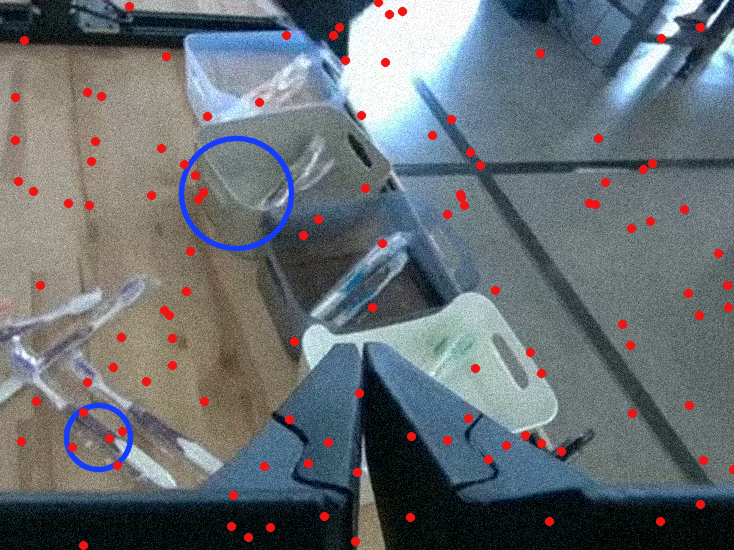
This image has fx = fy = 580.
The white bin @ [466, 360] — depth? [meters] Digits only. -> 0.57
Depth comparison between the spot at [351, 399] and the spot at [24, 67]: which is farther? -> spot at [24, 67]
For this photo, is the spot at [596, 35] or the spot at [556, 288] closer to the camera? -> spot at [556, 288]
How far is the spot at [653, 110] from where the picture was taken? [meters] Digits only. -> 3.18
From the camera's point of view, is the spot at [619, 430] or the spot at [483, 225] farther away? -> spot at [483, 225]
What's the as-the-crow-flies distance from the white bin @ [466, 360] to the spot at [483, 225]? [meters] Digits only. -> 1.63
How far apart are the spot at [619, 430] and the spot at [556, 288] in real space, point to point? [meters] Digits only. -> 0.52
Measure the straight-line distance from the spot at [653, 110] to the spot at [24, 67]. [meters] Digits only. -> 3.18
